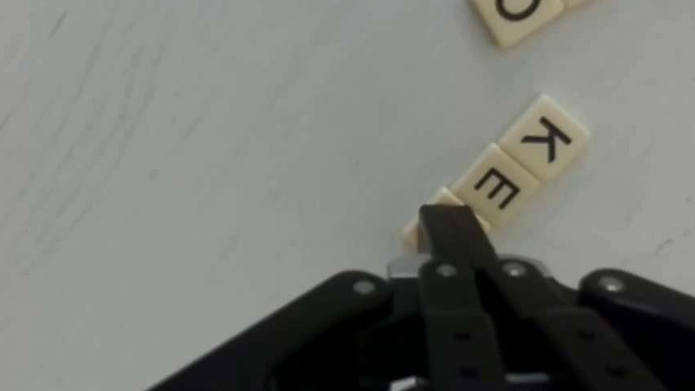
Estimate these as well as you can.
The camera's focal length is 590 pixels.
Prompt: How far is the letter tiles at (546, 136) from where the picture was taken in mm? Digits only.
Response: 168

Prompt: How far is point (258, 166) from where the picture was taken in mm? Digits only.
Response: 172

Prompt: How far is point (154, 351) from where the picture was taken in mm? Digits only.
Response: 194

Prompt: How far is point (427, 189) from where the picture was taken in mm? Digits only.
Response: 175

